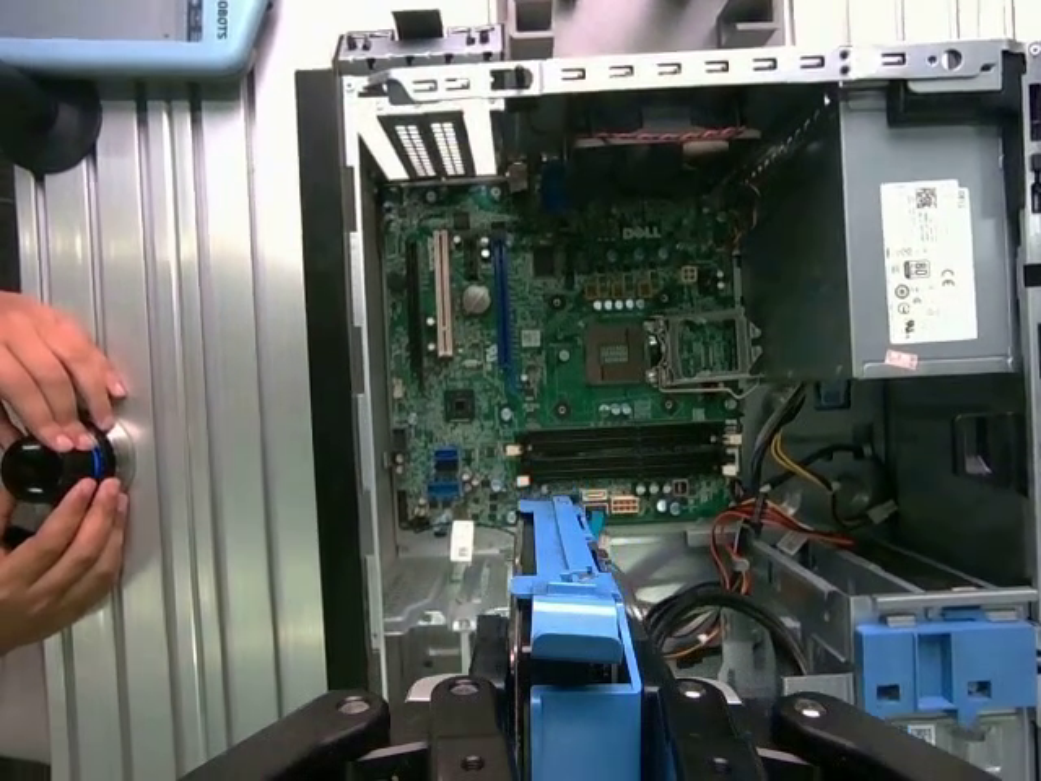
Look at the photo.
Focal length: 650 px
the grey box at <911, 244> real width: 14.9 centimetres
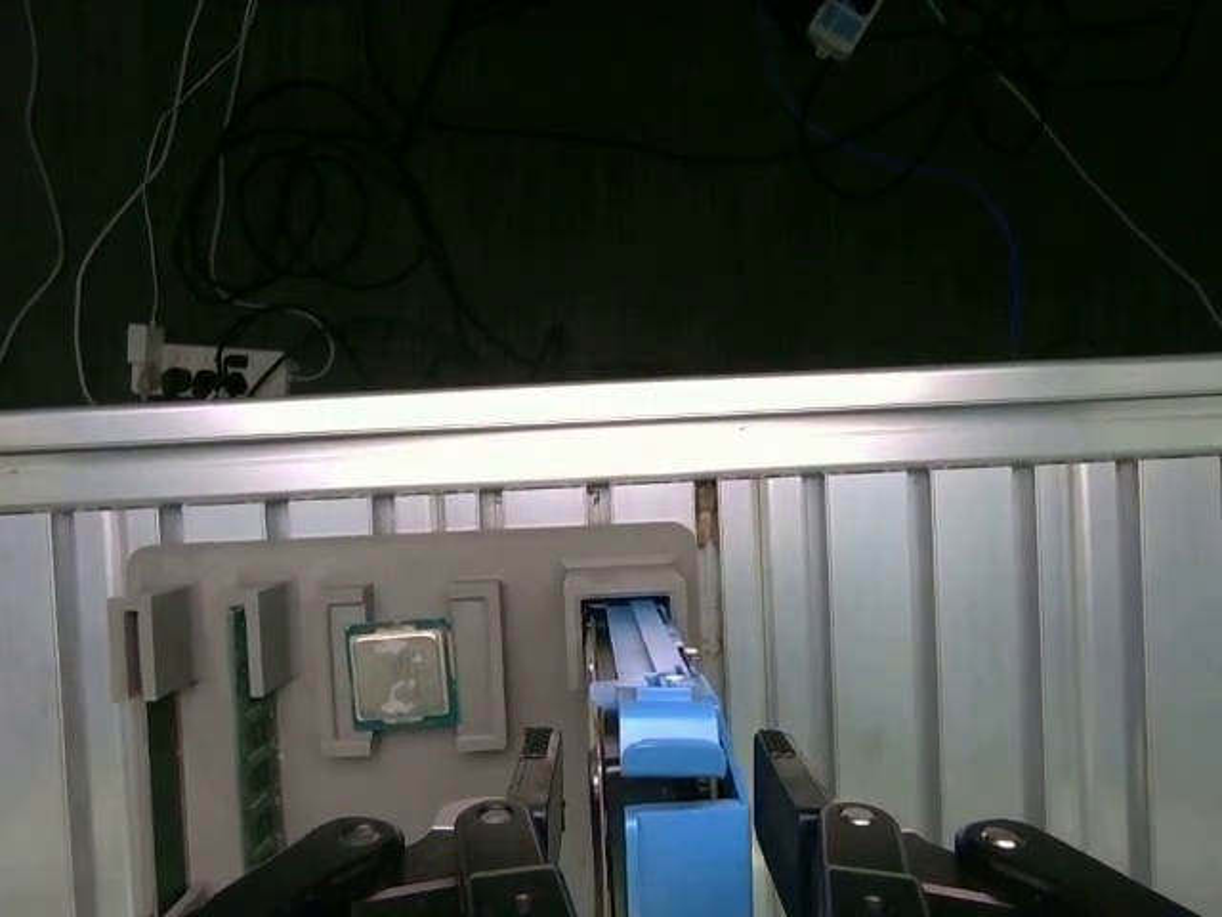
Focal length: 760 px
the processor chip at <401, 671> real width: 3.6 centimetres
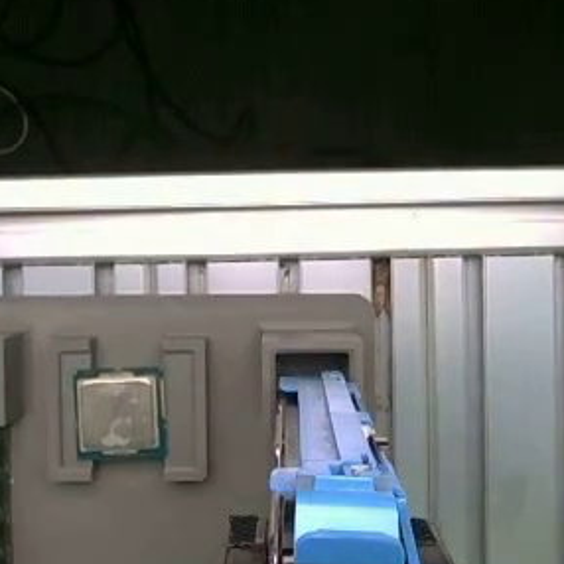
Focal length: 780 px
the chip at <117, 413> real width: 3.4 centimetres
